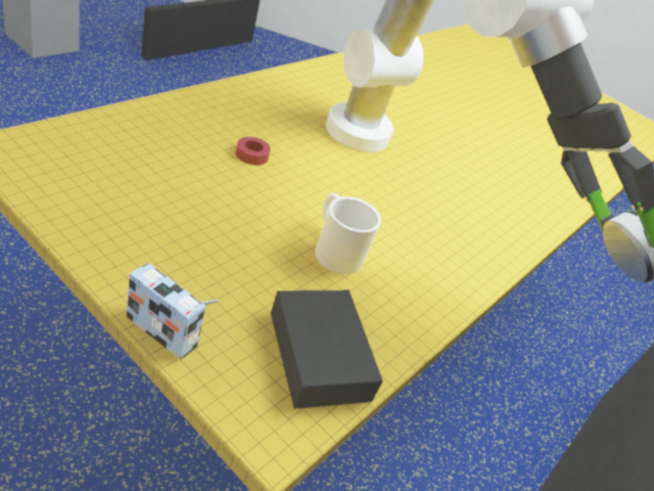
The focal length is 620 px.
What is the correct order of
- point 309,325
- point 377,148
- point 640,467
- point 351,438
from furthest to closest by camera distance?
point 351,438, point 377,148, point 640,467, point 309,325

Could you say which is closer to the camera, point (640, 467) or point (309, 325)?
point (309, 325)

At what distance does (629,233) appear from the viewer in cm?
70.1

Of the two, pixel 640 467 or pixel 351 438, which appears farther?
pixel 351 438

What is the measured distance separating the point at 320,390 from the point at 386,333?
0.168m

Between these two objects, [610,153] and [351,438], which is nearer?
[610,153]

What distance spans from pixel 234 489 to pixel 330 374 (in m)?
0.972

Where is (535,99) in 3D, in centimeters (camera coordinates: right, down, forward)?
(52.7, -36.7, 154.8)

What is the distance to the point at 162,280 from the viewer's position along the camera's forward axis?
0.686 meters

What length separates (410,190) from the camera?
1088mm

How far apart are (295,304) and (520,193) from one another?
0.618 metres

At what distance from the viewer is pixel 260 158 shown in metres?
1.013

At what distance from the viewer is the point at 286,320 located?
0.730 m

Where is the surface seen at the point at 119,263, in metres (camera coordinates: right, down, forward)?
(-0.264, 0.023, 0.787)

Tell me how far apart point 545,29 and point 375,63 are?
16.26 inches

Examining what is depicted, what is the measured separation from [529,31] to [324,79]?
71.5cm

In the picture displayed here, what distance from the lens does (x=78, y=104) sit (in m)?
2.525

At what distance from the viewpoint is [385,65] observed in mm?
1036

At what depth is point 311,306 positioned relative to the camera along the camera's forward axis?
0.758 metres

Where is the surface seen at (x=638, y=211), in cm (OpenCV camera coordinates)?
(34.2, -3.7, 67.3)

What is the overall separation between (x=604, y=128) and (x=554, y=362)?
5.485ft

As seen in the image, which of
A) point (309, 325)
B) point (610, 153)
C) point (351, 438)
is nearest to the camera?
point (610, 153)

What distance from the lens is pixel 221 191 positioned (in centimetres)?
94.7
